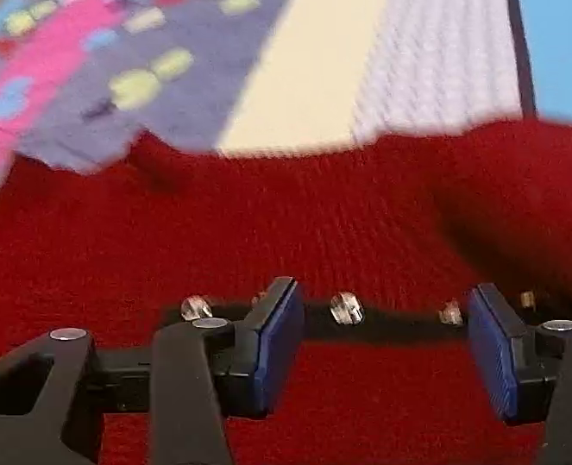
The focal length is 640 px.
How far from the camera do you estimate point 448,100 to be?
15.51 inches

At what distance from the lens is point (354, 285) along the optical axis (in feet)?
0.939

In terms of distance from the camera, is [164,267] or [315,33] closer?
[164,267]

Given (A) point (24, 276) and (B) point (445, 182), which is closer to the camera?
(B) point (445, 182)

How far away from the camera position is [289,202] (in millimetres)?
336

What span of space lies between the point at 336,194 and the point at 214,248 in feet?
0.224

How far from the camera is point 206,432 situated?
0.072 meters

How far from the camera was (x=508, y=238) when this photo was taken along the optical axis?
0.234 m

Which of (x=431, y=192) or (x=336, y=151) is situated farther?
(x=336, y=151)

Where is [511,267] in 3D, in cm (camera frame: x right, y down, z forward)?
(9.0, 1.5, 25.0)

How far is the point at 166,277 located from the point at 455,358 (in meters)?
0.152

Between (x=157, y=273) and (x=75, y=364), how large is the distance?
0.243m

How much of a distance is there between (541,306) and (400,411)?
67mm

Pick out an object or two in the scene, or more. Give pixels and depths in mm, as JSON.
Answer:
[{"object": "sweater", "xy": [186, 239], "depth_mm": 341}, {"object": "stud strip", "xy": [346, 308], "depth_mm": 267}]

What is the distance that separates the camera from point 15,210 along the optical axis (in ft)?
1.314

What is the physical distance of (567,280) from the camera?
200 millimetres

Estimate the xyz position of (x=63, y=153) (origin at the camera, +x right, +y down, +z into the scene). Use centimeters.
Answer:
(-17.2, -5.6, 47.3)

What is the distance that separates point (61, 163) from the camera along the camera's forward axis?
0.463 m
